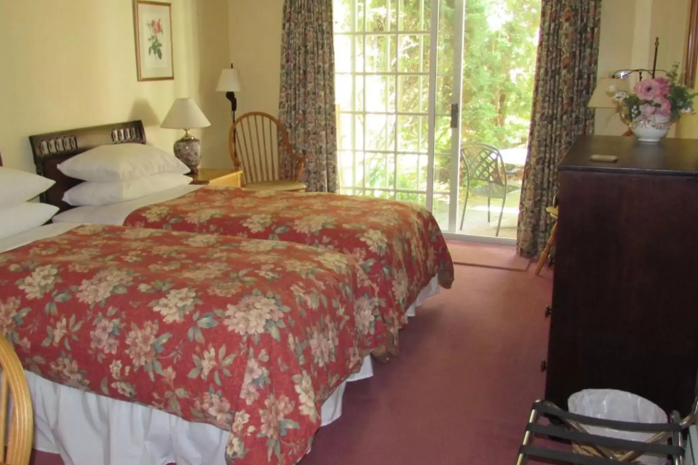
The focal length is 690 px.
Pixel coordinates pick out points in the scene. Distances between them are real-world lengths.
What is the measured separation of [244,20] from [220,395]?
170 inches

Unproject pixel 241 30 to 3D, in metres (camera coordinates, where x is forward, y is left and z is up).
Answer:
(5.90, 0.92, 1.73)

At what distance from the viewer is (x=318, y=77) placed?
5661 mm

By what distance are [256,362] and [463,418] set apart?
116 centimetres

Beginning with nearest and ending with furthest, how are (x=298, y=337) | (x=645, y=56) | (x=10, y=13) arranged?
(x=298, y=337) → (x=10, y=13) → (x=645, y=56)

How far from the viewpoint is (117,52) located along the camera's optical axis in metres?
4.61

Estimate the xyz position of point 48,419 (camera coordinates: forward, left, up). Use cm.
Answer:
(266, 118, -74)

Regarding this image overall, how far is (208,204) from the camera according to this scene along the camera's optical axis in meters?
4.00

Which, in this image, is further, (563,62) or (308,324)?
(563,62)

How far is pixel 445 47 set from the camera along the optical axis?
217 inches

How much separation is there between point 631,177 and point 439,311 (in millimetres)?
1999

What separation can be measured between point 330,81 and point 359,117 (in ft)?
1.36

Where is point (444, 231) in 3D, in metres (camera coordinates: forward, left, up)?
(5.96, -0.81, 0.00)

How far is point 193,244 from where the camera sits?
10.4 feet

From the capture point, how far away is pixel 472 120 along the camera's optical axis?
18.5 ft

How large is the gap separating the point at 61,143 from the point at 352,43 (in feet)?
8.58

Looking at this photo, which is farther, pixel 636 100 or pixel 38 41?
pixel 38 41

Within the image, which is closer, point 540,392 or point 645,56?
point 540,392

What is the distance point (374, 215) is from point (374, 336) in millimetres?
794

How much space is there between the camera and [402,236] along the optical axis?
3652mm

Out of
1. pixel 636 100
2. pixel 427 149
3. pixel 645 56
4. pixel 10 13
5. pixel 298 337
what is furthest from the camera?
pixel 427 149

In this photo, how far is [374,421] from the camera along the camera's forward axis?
3.00 meters

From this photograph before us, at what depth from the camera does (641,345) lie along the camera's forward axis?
2.57 meters
